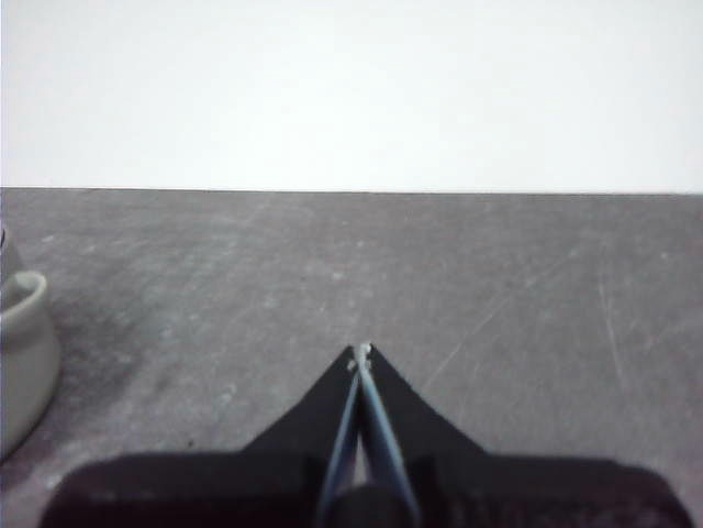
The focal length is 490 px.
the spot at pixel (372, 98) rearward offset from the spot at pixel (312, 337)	11.0 inches
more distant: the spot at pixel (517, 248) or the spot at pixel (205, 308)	the spot at pixel (517, 248)
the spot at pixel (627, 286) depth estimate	20.3 inches
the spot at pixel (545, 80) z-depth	27.4 inches
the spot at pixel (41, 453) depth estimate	13.7 inches
